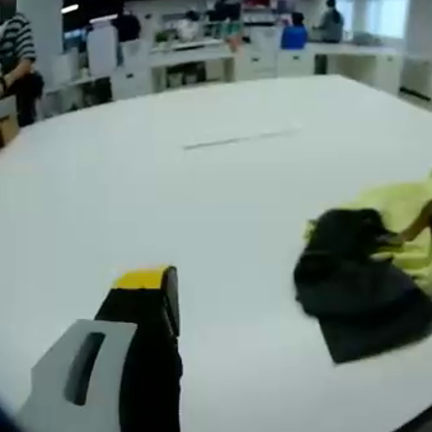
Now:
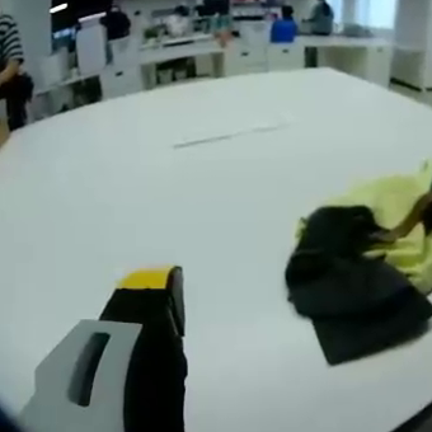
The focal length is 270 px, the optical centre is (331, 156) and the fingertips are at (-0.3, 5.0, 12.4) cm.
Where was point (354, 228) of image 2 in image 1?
[363, 230]
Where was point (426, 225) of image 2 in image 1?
out of view
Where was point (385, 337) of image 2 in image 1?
[390, 338]
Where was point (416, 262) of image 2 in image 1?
[422, 265]
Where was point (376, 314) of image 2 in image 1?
[383, 315]
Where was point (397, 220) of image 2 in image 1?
[404, 224]
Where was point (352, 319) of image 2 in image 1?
[358, 319]
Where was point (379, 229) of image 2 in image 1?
[386, 232]
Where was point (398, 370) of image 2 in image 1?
[403, 371]
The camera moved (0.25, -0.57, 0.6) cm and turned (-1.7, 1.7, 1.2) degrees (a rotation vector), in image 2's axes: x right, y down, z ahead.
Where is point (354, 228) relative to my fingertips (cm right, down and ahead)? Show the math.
Match in image 1: (363, 230)
Lens distortion: small
Without the rotation = (363, 230) rotated by (1.7, -1.7, -1.2) degrees = (356, 221)
Disparity in y = 221 - 228 = -7 px, too small to triangulate
Depth by eye ~ 28.9 cm
Right of the camera ~ 2.6 cm
Down from the camera ~ 7.9 cm
Offset = (right, down, depth) - fingertips = (2.6, 7.9, 28.9) - (-0.3, 5.0, 12.4) = (2.9, 2.9, 16.5) cm
Would closing now pinch that exact spot? no
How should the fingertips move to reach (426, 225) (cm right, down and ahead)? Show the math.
Match in image 1: out of view, so can't triangulate
Depth by eye ~ 31.4 cm
Right of the camera ~ 11.8 cm
Down from the camera ~ 8.6 cm
Offset = (right, down, depth) - fingertips = (11.8, 8.6, 31.4) - (-0.3, 5.0, 12.4) = (12.1, 3.6, 19.0) cm
Would closing now pinch that exact spot? no
